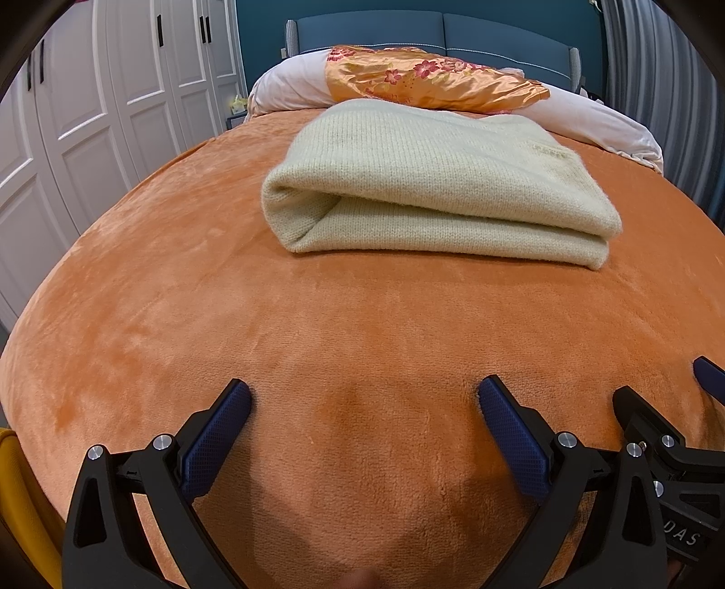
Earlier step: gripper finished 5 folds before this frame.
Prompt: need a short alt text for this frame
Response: Gripper view of a neatly made bedroom

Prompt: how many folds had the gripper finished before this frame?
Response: It had finished 5 folds.

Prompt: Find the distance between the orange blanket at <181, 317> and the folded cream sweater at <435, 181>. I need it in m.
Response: A straight line from the orange blanket at <181, 317> to the folded cream sweater at <435, 181> would be 0.16 m long.

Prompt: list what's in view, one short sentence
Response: A bed with an orange cover, a folded cream knit, pillows, a blue headboard, white wardrobe doors, a grey curtain and black gripper fingers with blue pads.

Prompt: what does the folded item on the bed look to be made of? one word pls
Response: Knit

